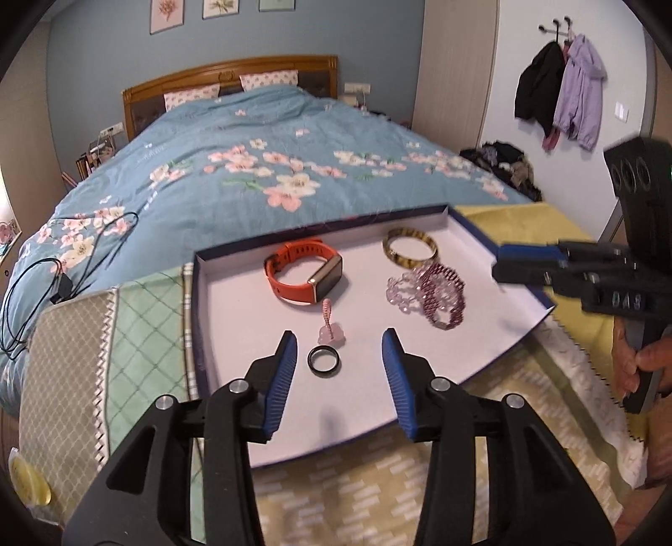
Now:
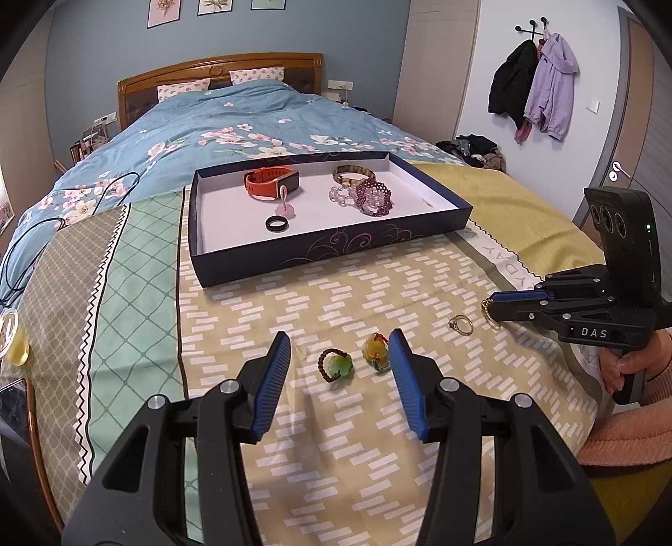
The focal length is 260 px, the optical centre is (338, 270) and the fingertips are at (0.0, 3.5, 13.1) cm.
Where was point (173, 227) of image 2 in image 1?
[175, 351]
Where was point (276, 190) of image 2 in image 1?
[313, 294]
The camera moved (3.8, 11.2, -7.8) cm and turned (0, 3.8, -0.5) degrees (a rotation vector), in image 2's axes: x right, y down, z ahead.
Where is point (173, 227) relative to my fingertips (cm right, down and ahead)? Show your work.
Same point in image 1: (175, 351)
Lens distortion: too large to triangulate
Depth by eye ≈ 24.1 cm
Right of the camera ≈ -18.2 cm
Down from the camera ≈ -4.8 cm
Offset = (right, down, depth) − fingertips = (-18.2, -4.8, 24.1) − (0.0, 3.5, 13.1) = (-18.2, -8.3, 11.0) cm
Is that point where the fingertips would close? no
